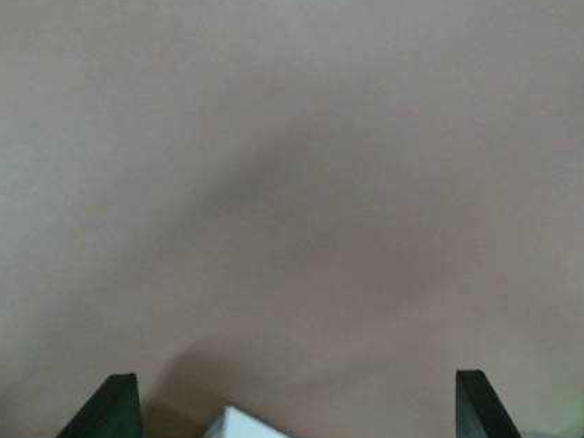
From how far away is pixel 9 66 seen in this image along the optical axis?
496 millimetres

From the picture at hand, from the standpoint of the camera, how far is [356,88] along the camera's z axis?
1.641ft

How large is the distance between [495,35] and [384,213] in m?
0.20

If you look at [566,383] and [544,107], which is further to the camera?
[566,383]

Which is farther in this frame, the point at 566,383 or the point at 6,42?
the point at 566,383

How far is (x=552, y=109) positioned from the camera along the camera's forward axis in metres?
0.51

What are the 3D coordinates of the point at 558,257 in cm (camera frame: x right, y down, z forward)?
(29.0, 4.3, 56.8)

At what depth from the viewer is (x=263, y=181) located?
0.54 m

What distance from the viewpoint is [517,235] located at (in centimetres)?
55.8

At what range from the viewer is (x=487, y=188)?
538 millimetres

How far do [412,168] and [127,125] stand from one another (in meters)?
0.28

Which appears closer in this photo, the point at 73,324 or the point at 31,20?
the point at 31,20

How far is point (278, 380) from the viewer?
2.050ft

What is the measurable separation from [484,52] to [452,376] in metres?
0.37

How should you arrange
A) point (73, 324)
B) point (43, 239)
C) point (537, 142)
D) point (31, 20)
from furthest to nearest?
point (73, 324) > point (43, 239) > point (537, 142) > point (31, 20)

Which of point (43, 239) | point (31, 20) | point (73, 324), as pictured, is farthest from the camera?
point (73, 324)

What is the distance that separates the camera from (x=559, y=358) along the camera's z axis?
2.024 feet

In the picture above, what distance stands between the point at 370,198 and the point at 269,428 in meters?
0.30

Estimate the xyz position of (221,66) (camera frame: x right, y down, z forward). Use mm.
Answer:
(-64, -141, 494)

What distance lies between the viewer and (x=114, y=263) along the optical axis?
1.870 ft

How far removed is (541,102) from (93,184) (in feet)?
1.46

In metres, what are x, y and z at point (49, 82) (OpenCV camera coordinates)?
(-0.221, -0.125, 0.501)

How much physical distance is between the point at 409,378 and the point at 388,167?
258mm
